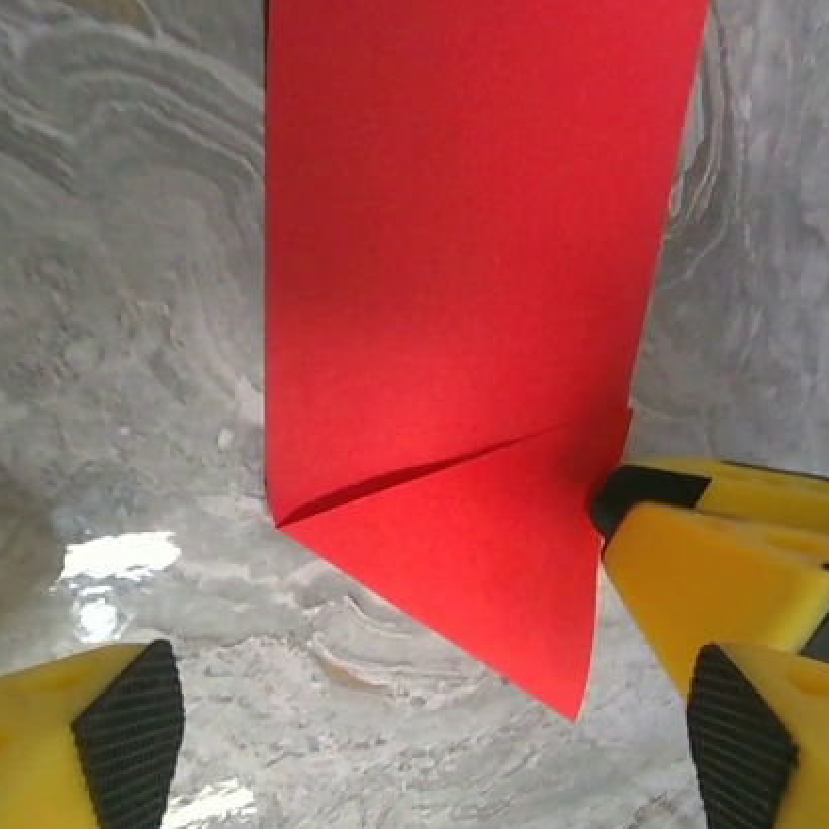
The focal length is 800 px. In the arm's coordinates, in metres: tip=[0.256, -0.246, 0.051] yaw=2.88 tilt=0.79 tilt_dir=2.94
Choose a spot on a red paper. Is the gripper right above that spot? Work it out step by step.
Red paper: at (482, 61)
Spot straight below the gripper: (246, 548)
Offset right in the picture ≈ 0.046 m
Offset up in the picture ≈ 0.066 m
Picture right, in the arm's axes = (cos(yaw), sin(yaw)) = (cos(2.88), sin(2.88)) = (-0.966, 0.259)
Picture up, in the arm's axes = (-sin(yaw), cos(yaw)) = (-0.259, -0.966)
Move = offset right · picture right + offset up · picture up = 0.046 · (-0.966, 0.259) + 0.066 · (-0.259, -0.966) = (-0.062, -0.052) m
Goal = tip + move = (0.256, -0.246) + (-0.062, -0.052) = (0.194, -0.298) m
Distance to move = √((-0.062)² + (-0.052)²) = 0.081 m
Lined up (within 0.02 m)? 0.081 ≥ 0.02, so no
